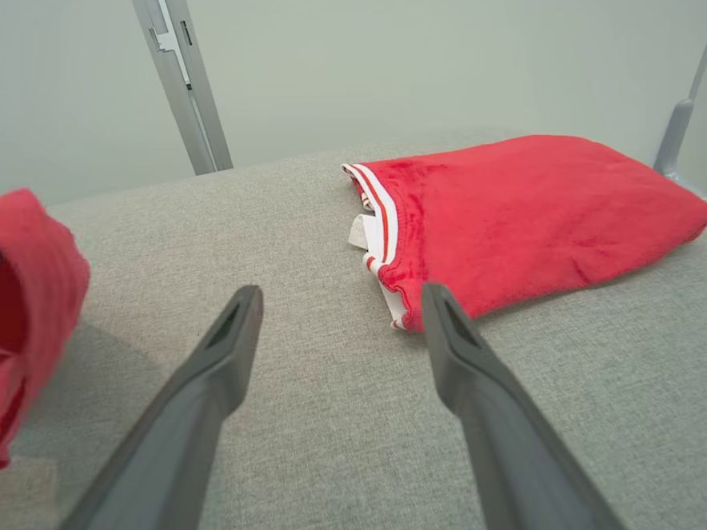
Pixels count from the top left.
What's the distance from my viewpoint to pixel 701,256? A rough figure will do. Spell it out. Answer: two hundred sixty-eight millimetres
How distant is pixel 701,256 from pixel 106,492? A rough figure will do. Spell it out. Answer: three hundred forty-two millimetres
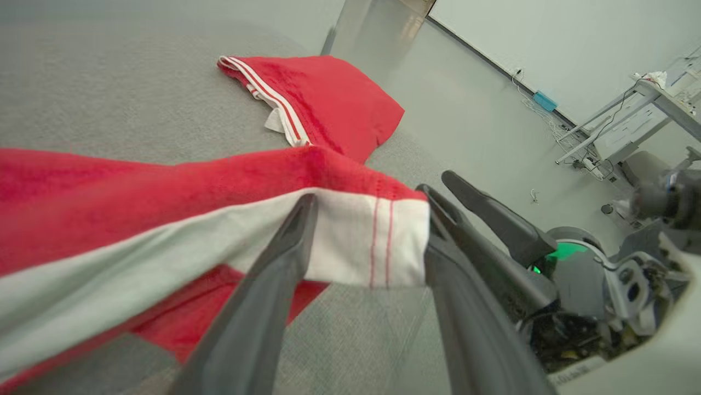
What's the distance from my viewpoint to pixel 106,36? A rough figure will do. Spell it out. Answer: two hundred seventy-one millimetres
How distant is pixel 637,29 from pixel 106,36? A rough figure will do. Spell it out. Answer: four thousand two hundred eleven millimetres
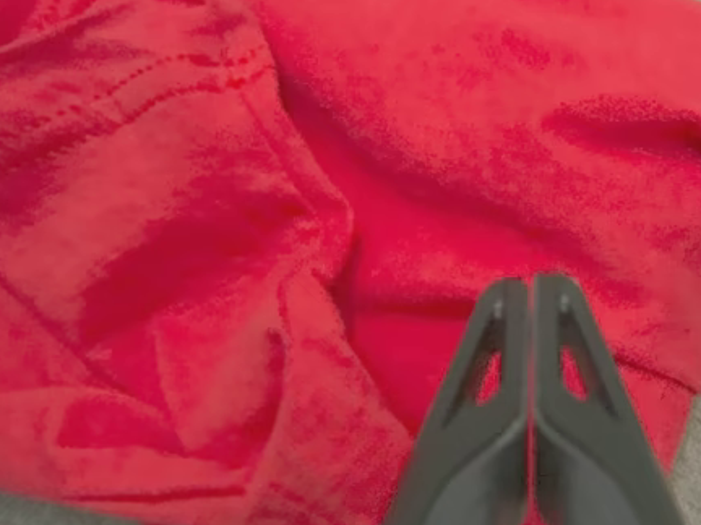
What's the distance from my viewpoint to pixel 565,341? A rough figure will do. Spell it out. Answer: ninety-one millimetres
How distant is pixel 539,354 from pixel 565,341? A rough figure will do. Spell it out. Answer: seven millimetres
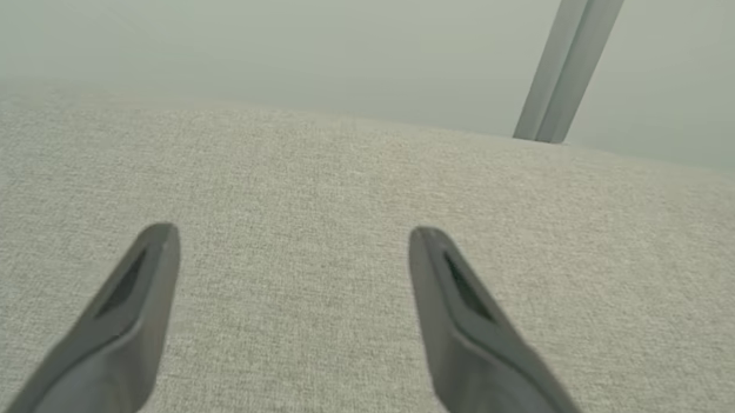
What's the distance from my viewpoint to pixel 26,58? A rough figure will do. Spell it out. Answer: seven hundred fifteen millimetres
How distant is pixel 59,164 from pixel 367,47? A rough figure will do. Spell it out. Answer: four hundred eighty-nine millimetres
